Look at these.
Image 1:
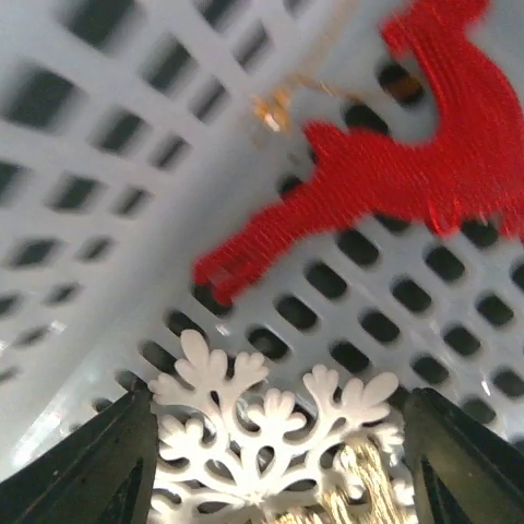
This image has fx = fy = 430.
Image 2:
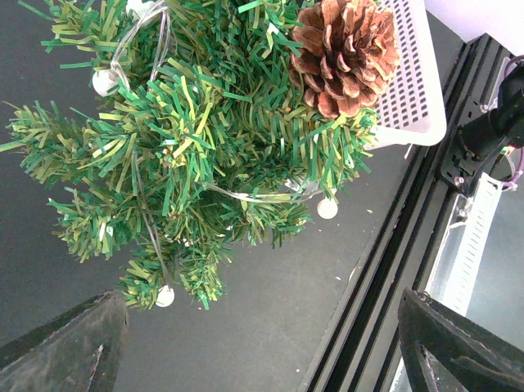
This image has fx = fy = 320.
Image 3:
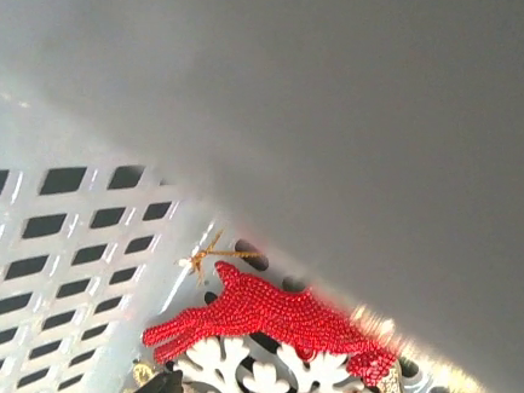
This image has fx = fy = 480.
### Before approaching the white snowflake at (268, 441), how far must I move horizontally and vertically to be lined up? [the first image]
left: 0.3 cm, down: 0.7 cm

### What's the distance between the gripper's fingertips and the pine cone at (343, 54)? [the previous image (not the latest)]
approximately 9.1 cm

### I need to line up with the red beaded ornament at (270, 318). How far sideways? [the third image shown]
left: 1.3 cm

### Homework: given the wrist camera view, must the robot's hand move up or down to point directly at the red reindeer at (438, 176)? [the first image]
up

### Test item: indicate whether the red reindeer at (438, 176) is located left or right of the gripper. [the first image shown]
right

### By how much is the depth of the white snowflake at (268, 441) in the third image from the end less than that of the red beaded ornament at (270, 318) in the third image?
2.4 cm

